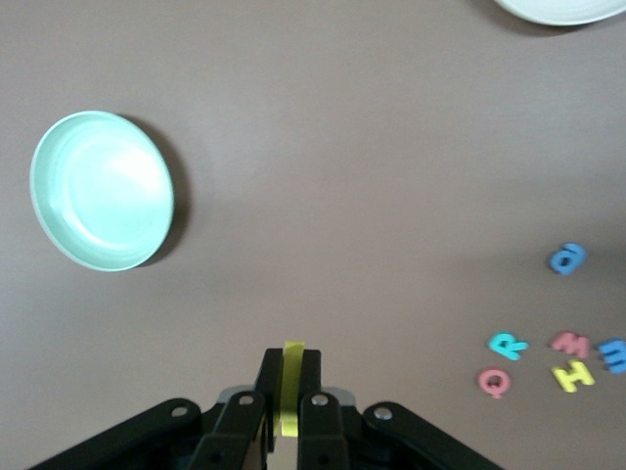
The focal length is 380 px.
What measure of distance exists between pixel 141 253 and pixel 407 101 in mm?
373

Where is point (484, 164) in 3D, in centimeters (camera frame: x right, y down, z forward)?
(18.2, -8.0, 40.7)

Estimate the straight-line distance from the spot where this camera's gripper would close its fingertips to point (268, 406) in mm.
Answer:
41

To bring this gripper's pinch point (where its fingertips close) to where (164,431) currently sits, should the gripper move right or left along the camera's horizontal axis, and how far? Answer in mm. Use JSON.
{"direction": "left", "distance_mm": 30}

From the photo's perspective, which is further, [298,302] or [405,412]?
[298,302]

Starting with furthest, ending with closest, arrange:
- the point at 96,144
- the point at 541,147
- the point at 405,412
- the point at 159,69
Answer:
the point at 96,144 > the point at 159,69 > the point at 541,147 > the point at 405,412

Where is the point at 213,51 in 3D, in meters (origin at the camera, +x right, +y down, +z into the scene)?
(-0.117, -0.216, 0.433)

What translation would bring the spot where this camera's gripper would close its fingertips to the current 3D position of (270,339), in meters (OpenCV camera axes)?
(-0.050, 0.070, 0.335)

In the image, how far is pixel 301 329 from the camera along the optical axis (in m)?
0.489

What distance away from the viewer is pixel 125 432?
9.9 cm

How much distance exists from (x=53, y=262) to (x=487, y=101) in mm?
601

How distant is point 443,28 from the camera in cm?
38.6

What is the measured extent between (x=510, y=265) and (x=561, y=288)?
61mm

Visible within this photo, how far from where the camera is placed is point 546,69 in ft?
1.240

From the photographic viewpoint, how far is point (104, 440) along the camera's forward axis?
0.096 metres

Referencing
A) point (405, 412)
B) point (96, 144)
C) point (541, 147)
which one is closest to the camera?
point (405, 412)

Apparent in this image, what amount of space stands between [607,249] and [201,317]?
0.490 m

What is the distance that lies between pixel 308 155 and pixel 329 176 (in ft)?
0.113

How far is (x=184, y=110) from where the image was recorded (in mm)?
454

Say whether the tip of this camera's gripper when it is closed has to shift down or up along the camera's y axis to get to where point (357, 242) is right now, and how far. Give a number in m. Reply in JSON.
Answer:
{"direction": "up", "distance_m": 0.058}

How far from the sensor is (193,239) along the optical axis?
0.489m

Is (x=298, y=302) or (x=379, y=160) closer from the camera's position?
(x=379, y=160)

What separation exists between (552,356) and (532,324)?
46 millimetres

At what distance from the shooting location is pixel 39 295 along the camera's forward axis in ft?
1.820

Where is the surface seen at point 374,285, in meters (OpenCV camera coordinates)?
(0.070, 0.056, 0.458)

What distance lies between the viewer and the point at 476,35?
382mm

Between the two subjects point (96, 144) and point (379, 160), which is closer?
point (379, 160)
